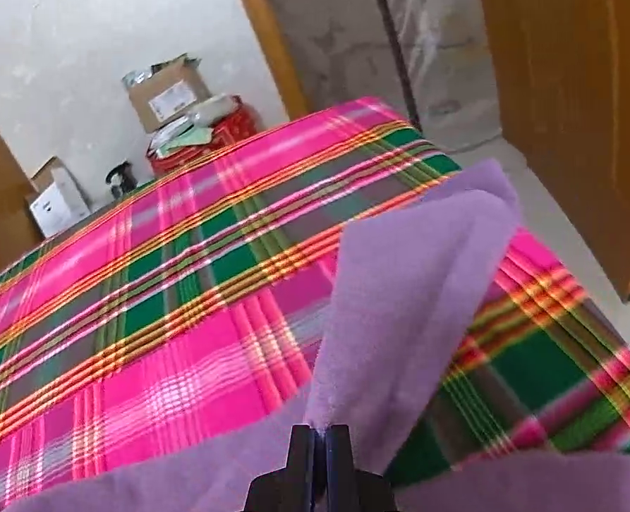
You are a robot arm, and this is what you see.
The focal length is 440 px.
I need the actual distance from the surface at x=290, y=484 to the surface at x=184, y=414, not the on-screen one.
Options: 161 mm | 104 mm
=> 161 mm
Which sits further from the lens, the surface at x=367, y=25 or the surface at x=465, y=341?
Options: the surface at x=465, y=341 | the surface at x=367, y=25
=> the surface at x=367, y=25
Using depth, how far is the surface at x=367, y=25 from the surface at x=3, y=357?
Options: 2744 mm | 885 mm | 1558 mm
=> 1558 mm
